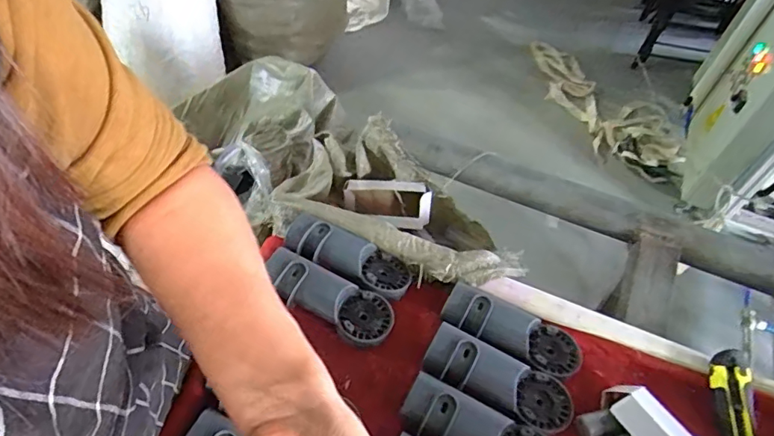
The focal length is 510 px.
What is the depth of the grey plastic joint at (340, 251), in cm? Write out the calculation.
Edges: (288, 225), (410, 285)
Real size ≈ 16.8 cm
Size in pixels = √((410 − 288)² + (285 − 225)²) = 136 px
Distance = focal length × real size ÷ size in pixels = 510 × 16.8 ÷ 136 = 63.0 cm
